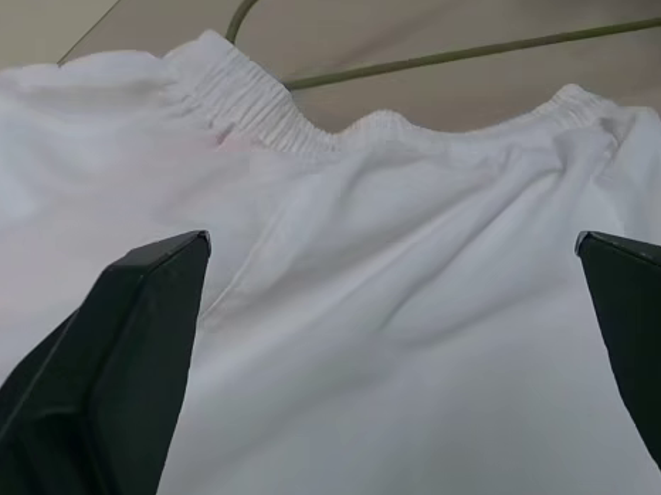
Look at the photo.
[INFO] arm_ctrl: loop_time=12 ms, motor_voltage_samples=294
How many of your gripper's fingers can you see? Two.
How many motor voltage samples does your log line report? The log line reports 294 motor voltage samples.
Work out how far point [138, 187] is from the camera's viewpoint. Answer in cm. 23.2 cm
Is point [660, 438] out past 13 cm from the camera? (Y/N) N
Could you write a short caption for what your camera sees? A white garment with a gathered edge lies spread out between two dark gripper fingers.
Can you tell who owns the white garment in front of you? No, I can't tell.
